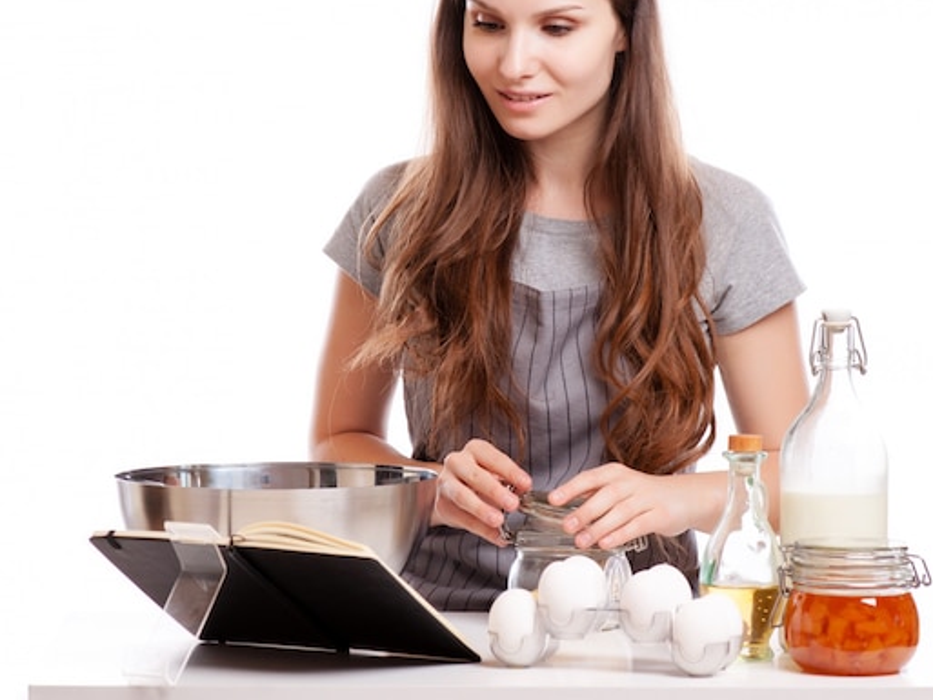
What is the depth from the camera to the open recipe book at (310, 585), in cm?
200.5
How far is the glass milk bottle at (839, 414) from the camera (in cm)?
205.5
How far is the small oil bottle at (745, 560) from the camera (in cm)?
205.5
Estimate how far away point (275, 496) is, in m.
2.045
